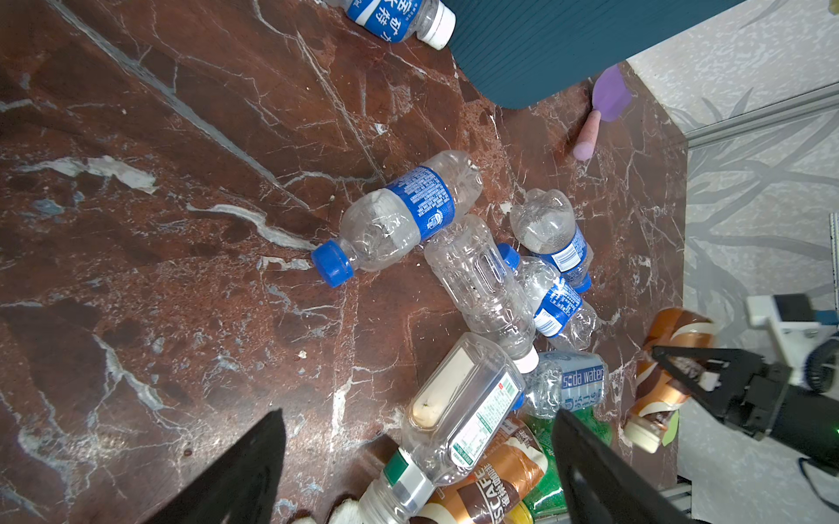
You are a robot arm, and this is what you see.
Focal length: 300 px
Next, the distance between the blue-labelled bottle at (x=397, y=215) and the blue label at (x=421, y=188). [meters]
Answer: The 3D distance between the blue-labelled bottle at (x=397, y=215) and the blue label at (x=421, y=188) comes to 0.030 m.
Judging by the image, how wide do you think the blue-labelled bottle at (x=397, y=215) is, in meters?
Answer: The estimated width of the blue-labelled bottle at (x=397, y=215) is 0.049 m.
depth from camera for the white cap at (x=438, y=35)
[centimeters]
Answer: Along the camera's viewing axis, the white cap at (x=438, y=35) is 26.5 cm out.
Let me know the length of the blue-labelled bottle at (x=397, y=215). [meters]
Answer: Judging from the image, the blue-labelled bottle at (x=397, y=215) is about 0.154 m long.
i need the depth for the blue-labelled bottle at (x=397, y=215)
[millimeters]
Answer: The depth of the blue-labelled bottle at (x=397, y=215) is 218 mm.
